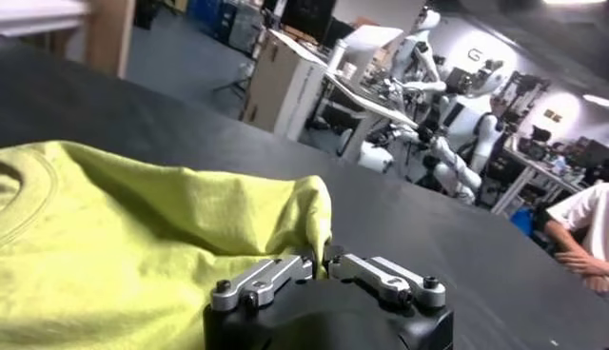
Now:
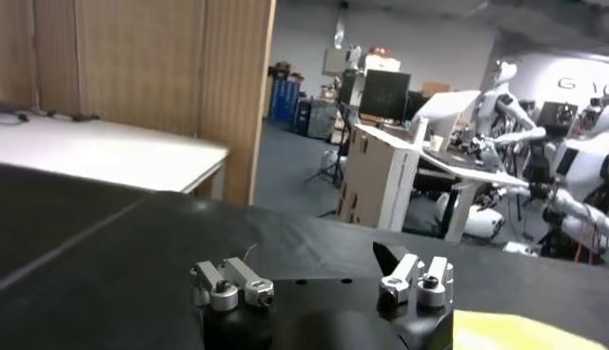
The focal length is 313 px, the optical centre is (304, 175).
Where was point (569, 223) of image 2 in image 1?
[439, 168]
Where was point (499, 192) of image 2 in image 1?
[394, 133]
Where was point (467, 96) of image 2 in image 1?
[389, 33]
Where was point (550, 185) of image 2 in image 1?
[434, 132]
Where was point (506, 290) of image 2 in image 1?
[359, 198]
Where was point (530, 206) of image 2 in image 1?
[417, 155]
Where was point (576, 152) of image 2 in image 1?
[462, 107]
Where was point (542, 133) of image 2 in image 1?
[443, 88]
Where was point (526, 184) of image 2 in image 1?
[415, 125]
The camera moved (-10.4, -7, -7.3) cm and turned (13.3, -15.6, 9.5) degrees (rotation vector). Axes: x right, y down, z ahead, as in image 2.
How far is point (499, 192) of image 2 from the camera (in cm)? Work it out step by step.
Match in image 1: (394, 133)
Lens distortion: small
With the camera's turn undone = (394, 133) rotated by (-13.3, 15.6, -9.5) degrees = (492, 182)
Disparity in y = 182 − 192 = -10 px
Pixels from centre = 182 − 175 = 7 px
Depth = (focal length × move down − pixels from centre × move ahead) ÷ disparity = (313 × (-7) − 7 × (-7.3)) ÷ (-10) = (-2191 − (-51.1)) ÷ (-10) = -2139.9 ÷ (-10) = 214.0 cm
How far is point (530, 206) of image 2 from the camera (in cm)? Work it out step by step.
Match in image 1: (417, 155)
Lens distortion: small
With the camera's turn undone = (417, 155) rotated by (-13.3, 15.6, -9.5) degrees = (528, 201)
Disparity in y = 201 − 206 = -5 px, too small to triangulate
Depth ≈ 410.9 cm
